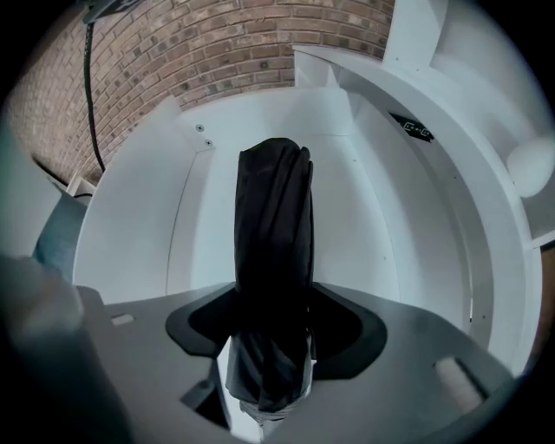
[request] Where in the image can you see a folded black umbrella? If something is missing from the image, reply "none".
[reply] (273, 225)
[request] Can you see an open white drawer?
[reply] yes
